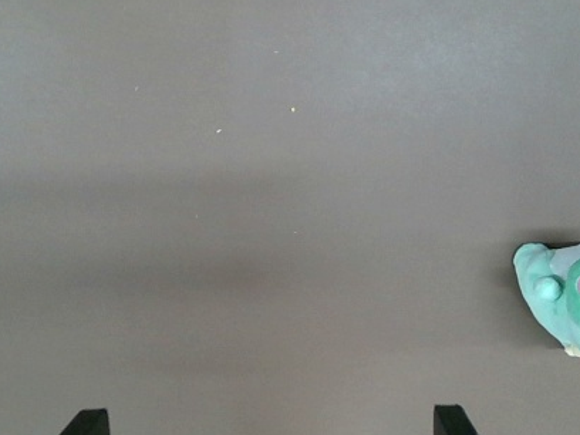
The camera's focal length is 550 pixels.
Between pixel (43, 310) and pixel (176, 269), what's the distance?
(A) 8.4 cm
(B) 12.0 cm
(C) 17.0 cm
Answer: (C)
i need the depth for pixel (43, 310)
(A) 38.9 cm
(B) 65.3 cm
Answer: (B)
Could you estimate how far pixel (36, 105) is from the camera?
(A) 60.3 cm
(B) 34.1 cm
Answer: (A)
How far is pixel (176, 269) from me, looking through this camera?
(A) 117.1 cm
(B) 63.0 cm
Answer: (B)
